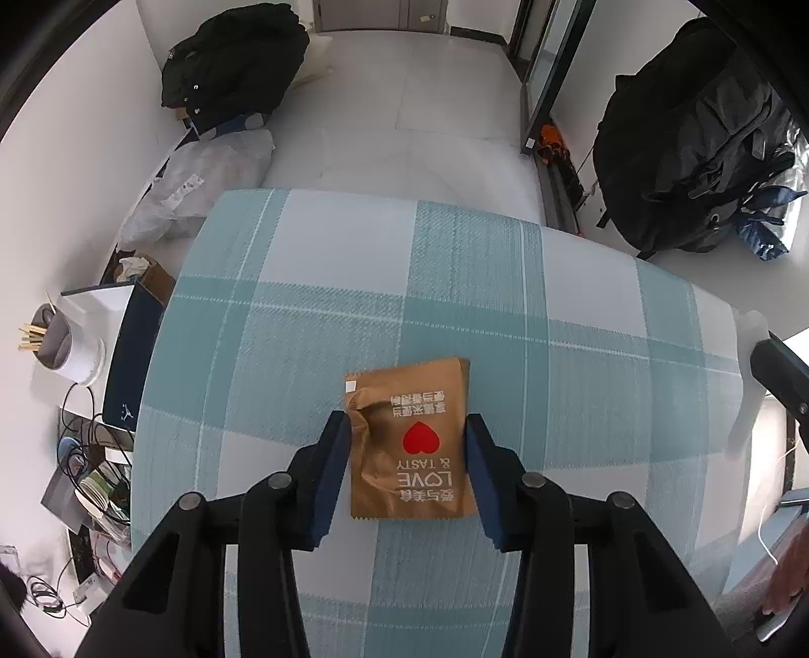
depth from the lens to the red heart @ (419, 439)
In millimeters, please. About 118mm.
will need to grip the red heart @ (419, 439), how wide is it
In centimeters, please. Just about 1.3cm.
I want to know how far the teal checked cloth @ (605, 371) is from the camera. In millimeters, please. Close to 139mm.
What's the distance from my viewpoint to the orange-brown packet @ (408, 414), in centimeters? 12.1cm.
